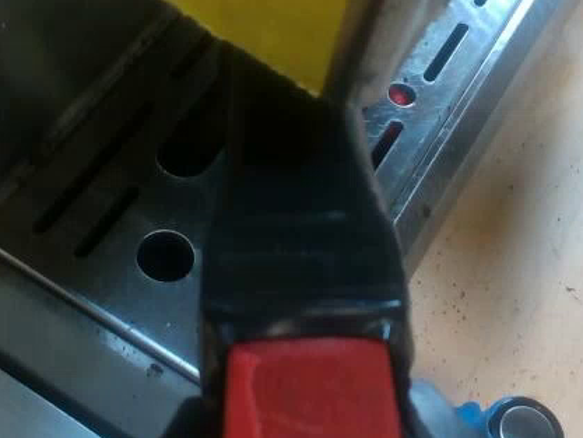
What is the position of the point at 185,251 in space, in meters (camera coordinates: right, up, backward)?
(-0.035, -0.011, -0.279)

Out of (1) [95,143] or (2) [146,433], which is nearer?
(2) [146,433]

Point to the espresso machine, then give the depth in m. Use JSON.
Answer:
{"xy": [18, 23], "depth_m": 0.236}

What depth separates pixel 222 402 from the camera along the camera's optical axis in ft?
0.299

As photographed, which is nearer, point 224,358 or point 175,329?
point 224,358

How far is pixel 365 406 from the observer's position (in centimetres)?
8.9

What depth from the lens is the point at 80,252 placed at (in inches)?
10.68

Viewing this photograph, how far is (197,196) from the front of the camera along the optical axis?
0.953ft

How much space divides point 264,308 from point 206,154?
21.2 centimetres

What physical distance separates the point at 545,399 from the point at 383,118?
12.9 centimetres

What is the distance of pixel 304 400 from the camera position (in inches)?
3.50

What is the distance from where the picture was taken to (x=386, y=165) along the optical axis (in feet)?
1.026

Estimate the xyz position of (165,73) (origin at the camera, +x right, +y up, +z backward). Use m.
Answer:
(-0.046, 0.053, -0.314)

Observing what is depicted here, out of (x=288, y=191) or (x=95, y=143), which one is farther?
(x=95, y=143)

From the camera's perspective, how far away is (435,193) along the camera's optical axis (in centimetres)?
31.4

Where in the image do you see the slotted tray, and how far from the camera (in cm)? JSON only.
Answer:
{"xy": [90, 199], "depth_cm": 28.1}

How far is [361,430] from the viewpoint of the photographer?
0.087 m

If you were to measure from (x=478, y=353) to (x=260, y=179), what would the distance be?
0.255m

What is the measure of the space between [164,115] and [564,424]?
19.5 cm
